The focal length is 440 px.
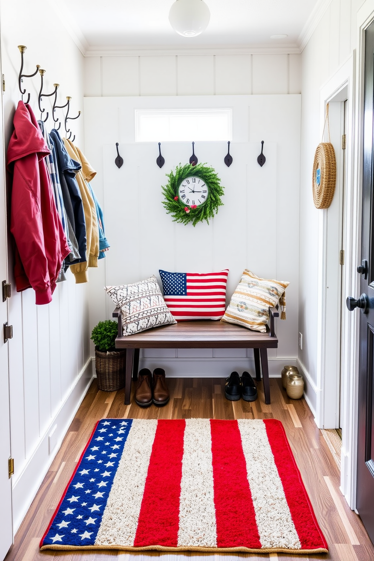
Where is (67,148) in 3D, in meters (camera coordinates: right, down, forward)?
(-0.73, -0.80, 2.67)

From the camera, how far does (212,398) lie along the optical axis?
131 inches

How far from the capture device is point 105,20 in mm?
3045

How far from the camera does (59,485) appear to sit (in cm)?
224

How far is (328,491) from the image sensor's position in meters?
2.18

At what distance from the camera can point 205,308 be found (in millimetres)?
3547

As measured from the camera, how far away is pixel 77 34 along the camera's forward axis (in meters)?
3.21

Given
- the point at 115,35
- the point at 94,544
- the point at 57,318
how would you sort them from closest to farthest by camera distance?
the point at 94,544, the point at 57,318, the point at 115,35

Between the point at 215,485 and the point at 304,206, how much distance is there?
7.11 feet

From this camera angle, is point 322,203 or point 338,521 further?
point 322,203

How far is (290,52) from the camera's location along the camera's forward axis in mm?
3504

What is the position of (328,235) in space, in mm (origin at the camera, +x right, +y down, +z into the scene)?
(902, -284, 2797)

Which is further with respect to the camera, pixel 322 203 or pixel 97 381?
pixel 97 381

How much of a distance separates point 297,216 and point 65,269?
6.65 ft

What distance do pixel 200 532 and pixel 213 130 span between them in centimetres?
289

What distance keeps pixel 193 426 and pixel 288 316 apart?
1.32m

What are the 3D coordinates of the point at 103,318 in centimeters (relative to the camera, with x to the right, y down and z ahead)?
(-71, 32, 373)

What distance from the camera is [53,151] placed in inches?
90.5

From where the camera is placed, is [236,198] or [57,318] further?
[236,198]

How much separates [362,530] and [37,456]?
1567 millimetres

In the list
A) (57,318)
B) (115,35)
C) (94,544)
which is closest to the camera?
(94,544)

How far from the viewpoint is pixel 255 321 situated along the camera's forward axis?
3.32 metres

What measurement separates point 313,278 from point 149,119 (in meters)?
1.85
